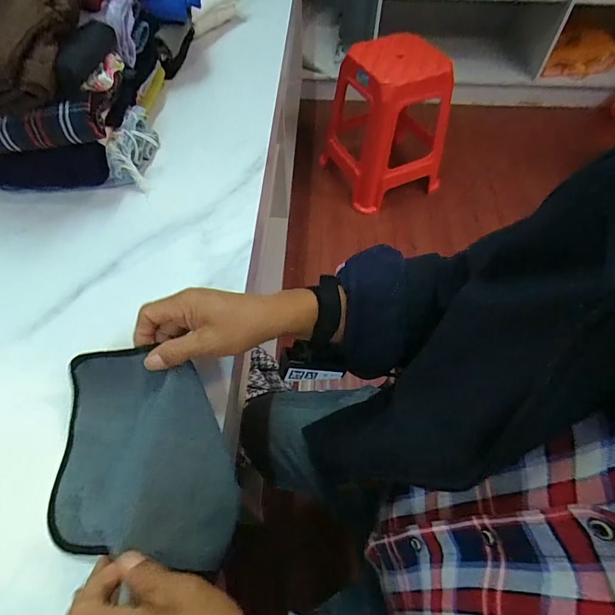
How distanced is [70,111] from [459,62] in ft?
7.156

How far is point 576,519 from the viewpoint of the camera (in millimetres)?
203

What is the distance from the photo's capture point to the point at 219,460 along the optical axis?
378 mm

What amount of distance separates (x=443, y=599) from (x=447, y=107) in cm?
163.0

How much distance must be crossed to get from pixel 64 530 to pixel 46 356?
0.645ft

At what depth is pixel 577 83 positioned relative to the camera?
201.7 cm

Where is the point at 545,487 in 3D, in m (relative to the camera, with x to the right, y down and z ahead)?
(0.143, 0.108, 0.234)

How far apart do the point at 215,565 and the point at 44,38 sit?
24.68 inches

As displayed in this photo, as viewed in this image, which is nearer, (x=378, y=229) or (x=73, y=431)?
(x=73, y=431)

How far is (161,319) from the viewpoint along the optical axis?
0.366 meters

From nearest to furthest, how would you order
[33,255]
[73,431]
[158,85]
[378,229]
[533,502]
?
[533,502], [73,431], [33,255], [158,85], [378,229]

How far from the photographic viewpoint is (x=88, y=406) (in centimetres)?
39.6

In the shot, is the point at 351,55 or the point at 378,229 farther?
the point at 378,229

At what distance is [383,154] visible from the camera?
1.489m

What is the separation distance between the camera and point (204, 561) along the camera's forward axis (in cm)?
34.9

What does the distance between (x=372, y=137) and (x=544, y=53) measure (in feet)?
3.962

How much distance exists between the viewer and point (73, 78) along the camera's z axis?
1.701ft

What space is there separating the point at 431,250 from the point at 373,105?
2.709ft

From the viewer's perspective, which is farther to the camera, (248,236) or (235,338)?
(248,236)

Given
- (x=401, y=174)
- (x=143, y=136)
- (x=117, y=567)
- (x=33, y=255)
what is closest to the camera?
(x=117, y=567)

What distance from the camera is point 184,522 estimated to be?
0.352m

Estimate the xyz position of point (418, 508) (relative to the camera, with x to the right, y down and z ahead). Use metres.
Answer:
(0.099, 0.180, 0.350)

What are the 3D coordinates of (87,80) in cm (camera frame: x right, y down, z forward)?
(-30.0, -31.0, 53.2)
